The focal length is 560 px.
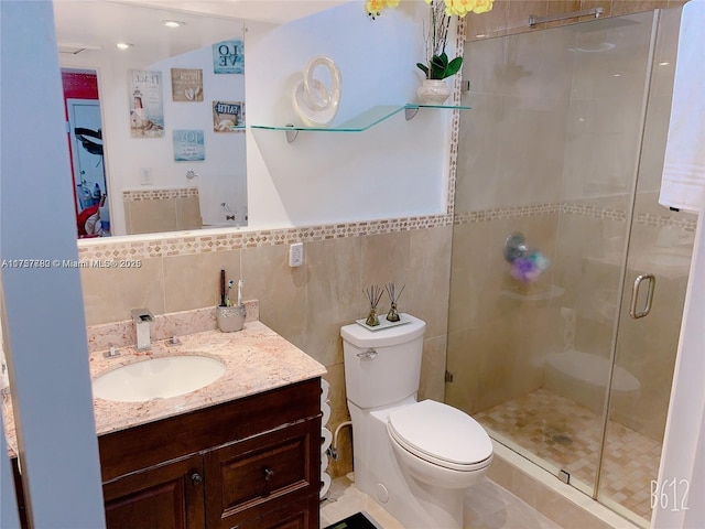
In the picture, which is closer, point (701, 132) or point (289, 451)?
point (701, 132)

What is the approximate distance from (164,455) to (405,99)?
1734 millimetres

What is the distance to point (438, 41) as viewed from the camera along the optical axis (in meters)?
2.46

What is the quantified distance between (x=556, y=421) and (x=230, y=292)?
1834mm

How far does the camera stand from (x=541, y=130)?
2809 mm

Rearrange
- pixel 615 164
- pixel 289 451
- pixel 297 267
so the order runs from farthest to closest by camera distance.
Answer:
1. pixel 615 164
2. pixel 297 267
3. pixel 289 451

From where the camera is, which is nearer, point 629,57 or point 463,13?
point 463,13

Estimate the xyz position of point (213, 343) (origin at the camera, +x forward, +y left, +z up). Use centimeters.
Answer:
(194, 48, -27)

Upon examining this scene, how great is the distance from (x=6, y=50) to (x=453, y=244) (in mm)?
2491

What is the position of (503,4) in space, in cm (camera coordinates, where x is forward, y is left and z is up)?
(262, -71, 121)

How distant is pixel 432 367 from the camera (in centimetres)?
288

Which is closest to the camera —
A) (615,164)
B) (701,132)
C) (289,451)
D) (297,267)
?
(701,132)

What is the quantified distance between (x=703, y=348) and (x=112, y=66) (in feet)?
5.79

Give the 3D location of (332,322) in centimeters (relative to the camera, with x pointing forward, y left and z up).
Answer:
(243, 9, -25)

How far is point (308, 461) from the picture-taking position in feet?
5.94

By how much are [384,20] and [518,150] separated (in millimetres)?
954

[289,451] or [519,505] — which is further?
[519,505]

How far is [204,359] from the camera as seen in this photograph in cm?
186

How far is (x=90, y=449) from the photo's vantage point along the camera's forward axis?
50 cm

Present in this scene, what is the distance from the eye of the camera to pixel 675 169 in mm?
979

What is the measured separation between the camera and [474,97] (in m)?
2.65

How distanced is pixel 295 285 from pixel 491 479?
1359mm

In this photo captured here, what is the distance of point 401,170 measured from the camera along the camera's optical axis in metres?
2.52
